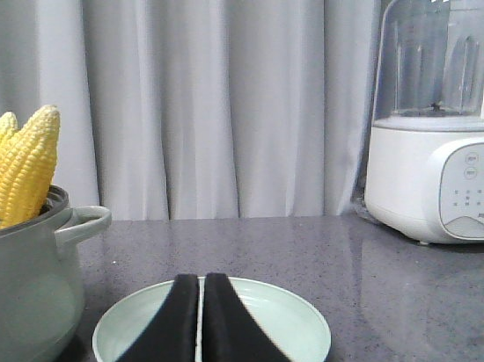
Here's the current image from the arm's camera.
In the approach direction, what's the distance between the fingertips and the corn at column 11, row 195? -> 19.5 cm
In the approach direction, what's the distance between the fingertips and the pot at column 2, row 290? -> 14.9 cm
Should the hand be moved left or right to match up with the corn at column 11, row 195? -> Left
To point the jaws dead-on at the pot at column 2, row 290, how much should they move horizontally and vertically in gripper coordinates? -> Left: 13.1 cm / down: 9.1 cm
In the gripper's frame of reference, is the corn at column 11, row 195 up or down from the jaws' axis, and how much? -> Down: 4.1 cm
